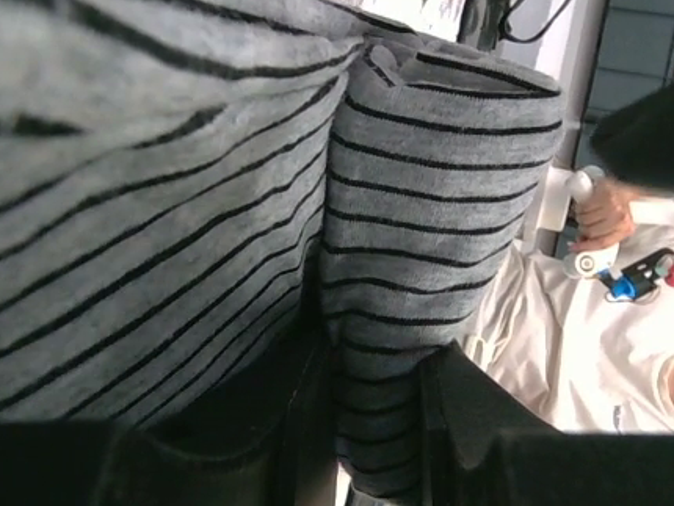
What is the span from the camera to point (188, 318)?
0.296 ft

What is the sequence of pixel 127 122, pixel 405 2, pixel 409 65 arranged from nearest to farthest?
pixel 127 122
pixel 409 65
pixel 405 2

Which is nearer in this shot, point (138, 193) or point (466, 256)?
point (138, 193)

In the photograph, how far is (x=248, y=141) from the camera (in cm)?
9.0

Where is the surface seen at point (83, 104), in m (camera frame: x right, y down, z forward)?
(-0.026, -0.015, 0.065)

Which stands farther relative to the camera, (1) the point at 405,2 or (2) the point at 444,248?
(1) the point at 405,2

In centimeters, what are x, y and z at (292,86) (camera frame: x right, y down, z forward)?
(-0.7, -2.5, 9.4)

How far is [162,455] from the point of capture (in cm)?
4.3

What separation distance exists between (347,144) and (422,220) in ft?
0.06

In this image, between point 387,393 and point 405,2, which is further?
point 405,2

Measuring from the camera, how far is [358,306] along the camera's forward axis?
110 millimetres

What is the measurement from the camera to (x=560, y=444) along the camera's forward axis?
0.04 meters

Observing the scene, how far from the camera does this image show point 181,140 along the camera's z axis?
7.9 centimetres

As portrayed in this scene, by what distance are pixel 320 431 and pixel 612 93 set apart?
7.532ft

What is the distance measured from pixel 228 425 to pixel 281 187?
0.128 ft

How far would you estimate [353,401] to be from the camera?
0.12 metres

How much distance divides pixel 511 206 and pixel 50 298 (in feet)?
0.23

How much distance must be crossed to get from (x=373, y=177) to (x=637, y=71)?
234.6 cm

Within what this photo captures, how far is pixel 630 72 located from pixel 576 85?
19.7 cm

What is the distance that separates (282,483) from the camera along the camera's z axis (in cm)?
7.9

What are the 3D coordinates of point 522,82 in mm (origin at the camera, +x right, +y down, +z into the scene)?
(31, -28, 98)

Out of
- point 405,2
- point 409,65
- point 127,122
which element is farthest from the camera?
point 405,2

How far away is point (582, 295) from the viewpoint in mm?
1109
